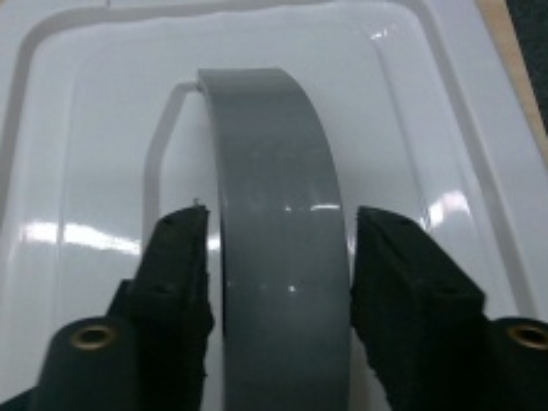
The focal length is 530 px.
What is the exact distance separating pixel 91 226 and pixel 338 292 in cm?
9.1

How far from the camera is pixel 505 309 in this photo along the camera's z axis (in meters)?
0.144

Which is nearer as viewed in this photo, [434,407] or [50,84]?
[434,407]

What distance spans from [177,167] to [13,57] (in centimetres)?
6.9

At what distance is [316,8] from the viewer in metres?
0.192

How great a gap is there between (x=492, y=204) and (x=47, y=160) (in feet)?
0.441

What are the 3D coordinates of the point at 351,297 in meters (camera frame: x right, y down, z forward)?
(0.014, 0.017, 0.097)

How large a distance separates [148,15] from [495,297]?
0.144m

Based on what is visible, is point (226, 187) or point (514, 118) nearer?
point (226, 187)

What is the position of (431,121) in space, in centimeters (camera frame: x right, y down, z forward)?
(4.9, -2.6, 17.1)

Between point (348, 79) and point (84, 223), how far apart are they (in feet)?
0.317

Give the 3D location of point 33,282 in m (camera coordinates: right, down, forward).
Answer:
(-0.068, 0.022, 0.146)

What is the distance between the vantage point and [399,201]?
0.158m

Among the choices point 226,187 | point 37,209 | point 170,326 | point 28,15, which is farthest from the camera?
point 28,15

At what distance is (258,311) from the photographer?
0.282ft

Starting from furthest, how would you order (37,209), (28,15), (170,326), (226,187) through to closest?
(28,15), (37,209), (226,187), (170,326)

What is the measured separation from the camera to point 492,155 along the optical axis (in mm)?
159

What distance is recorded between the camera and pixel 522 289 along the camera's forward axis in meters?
0.143

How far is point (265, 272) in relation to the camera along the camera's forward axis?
8.8 cm

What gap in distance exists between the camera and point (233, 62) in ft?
0.595

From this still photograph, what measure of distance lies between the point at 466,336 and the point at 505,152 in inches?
3.95

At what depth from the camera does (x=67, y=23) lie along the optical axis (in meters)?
0.183

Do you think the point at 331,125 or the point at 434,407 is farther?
the point at 331,125
